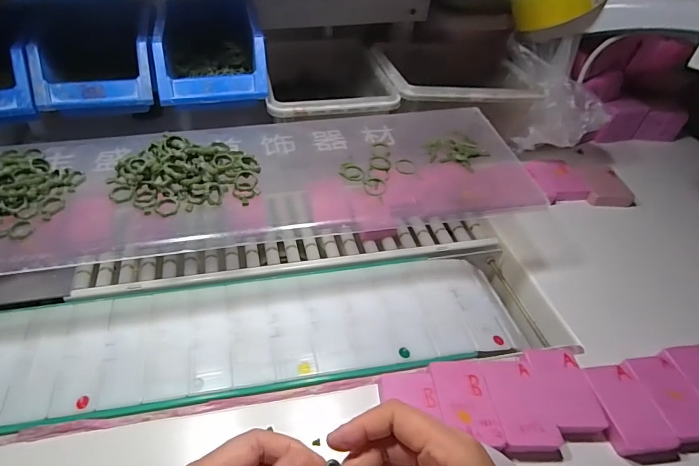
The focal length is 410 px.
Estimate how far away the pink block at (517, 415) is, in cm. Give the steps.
Edges: (512, 359), (536, 460)
True size ≈ 8.9 cm
Size in the image = √((536 - 512)² + (460 - 359)²) = 104 px
Depth = focal length × true size / size in the image = 410 × 8.9 / 104 = 35.1 cm
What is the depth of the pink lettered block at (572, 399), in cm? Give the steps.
Edges: (540, 349), (585, 439)
True size ≈ 8.8 cm
Size in the image = √((585 - 540)² + (439 - 349)²) = 101 px
Depth = focal length × true size / size in the image = 410 × 8.8 / 101 = 35.7 cm
